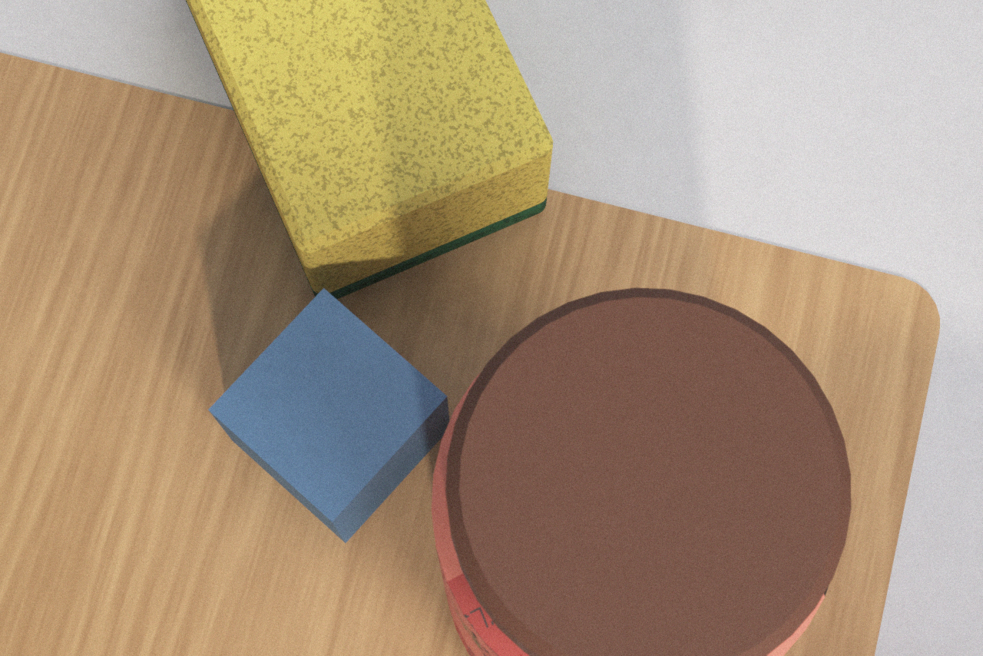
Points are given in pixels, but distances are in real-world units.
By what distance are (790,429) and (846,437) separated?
0.129 metres

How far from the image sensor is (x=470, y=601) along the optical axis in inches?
9.96

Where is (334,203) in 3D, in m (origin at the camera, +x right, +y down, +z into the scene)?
(-0.031, -0.025, 0.335)

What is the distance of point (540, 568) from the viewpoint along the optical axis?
0.774 feet

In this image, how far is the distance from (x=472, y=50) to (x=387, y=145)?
0.087ft

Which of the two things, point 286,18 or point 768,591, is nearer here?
point 768,591

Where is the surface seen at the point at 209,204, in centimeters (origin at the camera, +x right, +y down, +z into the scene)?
(-6.3, -2.8, 37.8)

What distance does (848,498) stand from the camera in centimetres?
24.0

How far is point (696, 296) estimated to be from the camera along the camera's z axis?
9.75 inches

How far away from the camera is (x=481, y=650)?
0.918 feet

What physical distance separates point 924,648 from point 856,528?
2.8 cm

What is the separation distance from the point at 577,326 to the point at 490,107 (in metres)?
0.106

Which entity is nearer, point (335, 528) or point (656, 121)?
point (335, 528)

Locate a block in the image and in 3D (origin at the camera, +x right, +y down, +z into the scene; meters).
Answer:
[333, 415], at (-0.031, 0.017, 0.332)

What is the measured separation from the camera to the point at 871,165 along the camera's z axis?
38.2 cm

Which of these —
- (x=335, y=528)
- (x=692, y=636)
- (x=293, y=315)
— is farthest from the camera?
(x=293, y=315)

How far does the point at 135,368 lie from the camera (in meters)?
0.368

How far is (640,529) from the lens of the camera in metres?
0.237
